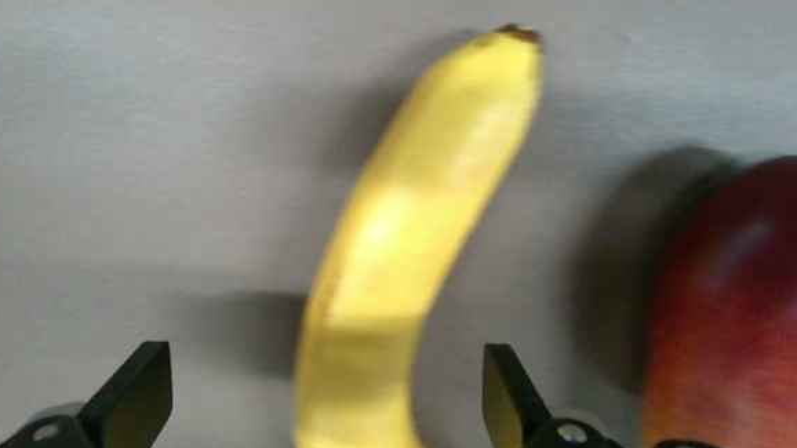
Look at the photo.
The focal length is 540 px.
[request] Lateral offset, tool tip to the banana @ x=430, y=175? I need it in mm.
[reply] right 31 millimetres
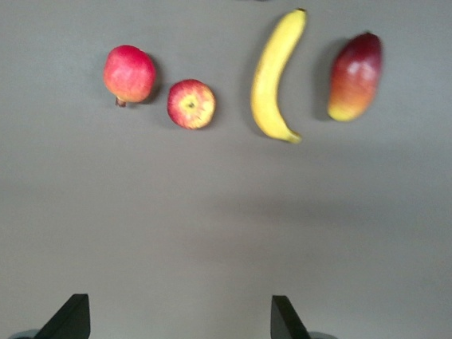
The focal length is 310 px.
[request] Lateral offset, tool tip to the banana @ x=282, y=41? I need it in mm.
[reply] right 128 millimetres
